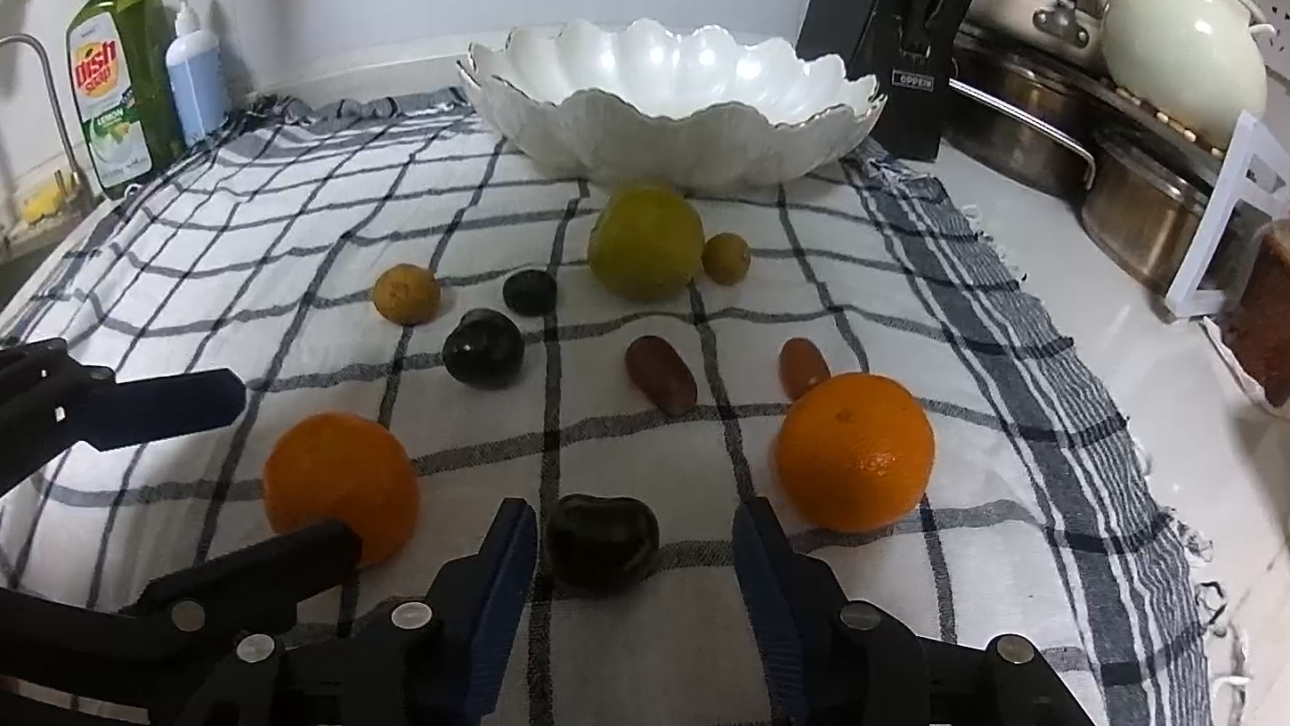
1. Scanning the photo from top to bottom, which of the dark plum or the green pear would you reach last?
the dark plum
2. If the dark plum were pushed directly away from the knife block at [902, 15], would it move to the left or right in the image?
left
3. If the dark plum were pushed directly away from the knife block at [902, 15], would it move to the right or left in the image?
left
